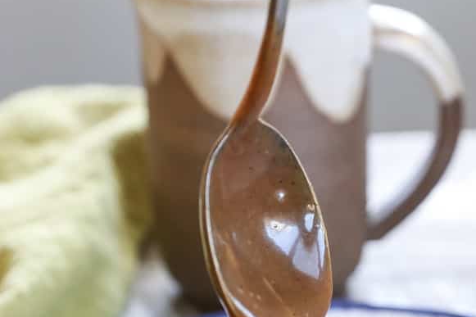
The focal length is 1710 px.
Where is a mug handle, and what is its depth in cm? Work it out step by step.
Position in the image: (446, 92)
Edge pixels: (406, 216), (421, 18)
Apparent size = sqrt((421 - 406)^2 + (216 - 18)^2) = 199 px
Real size ≈ 7.7 cm
Distance from the camera = focal length * real size / apparent size = 1710 * 7.7 / 199 = 66.2 cm
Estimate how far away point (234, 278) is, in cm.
43.7
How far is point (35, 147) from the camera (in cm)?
76.4
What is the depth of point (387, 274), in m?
0.732
